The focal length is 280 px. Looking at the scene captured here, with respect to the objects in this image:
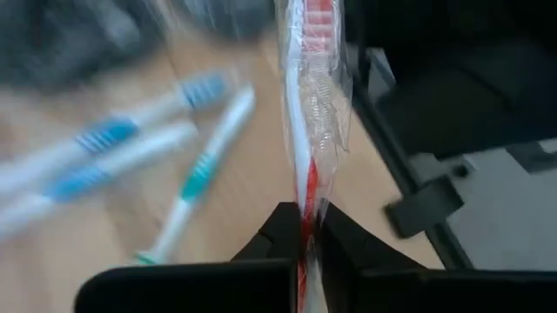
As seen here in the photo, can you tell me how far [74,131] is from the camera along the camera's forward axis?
18.7cm

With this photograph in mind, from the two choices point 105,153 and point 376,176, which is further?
point 376,176

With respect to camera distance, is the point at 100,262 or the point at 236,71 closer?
the point at 100,262

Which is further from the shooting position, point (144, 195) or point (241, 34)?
point (241, 34)

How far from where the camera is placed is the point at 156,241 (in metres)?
0.175

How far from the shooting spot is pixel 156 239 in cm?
17.5

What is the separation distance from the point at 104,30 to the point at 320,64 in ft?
0.619

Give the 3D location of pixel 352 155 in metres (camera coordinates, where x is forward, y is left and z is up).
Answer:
(0.216, -0.054, 0.003)

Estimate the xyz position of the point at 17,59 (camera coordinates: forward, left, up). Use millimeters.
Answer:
(191, 179, 68)

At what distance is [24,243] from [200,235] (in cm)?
9.9

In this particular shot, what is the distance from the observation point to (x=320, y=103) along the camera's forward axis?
109 millimetres

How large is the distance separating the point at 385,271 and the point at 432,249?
0.177 m

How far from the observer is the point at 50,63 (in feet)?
0.634

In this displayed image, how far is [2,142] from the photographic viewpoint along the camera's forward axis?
17.8cm

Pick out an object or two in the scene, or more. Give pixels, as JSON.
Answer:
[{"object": "clear wrapper", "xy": [306, 103]}]

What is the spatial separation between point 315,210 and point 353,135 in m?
0.141

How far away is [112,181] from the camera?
18.1 centimetres

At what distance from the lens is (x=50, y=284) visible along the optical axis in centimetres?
15.9
